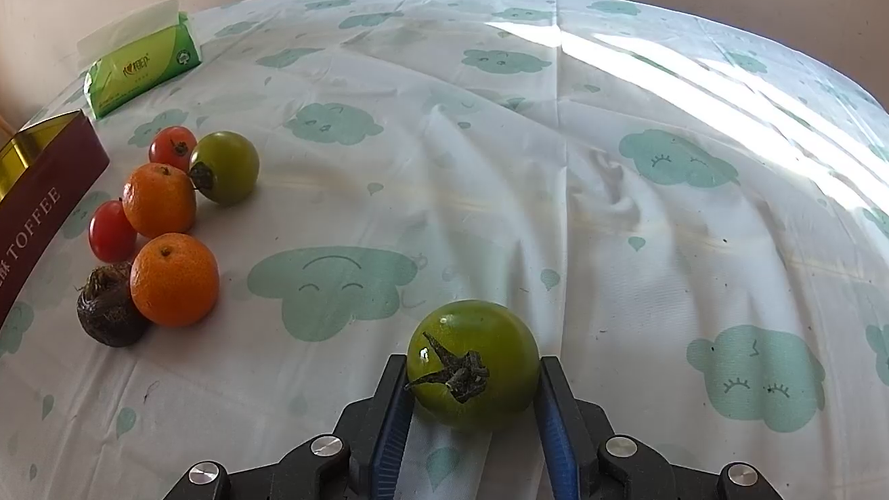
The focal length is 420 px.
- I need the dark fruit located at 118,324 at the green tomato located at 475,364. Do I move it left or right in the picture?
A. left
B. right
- B.
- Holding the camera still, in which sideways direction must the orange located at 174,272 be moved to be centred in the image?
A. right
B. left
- A.
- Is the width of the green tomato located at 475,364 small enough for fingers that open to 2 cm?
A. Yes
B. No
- B.
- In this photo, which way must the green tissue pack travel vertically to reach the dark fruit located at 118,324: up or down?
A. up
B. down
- B.
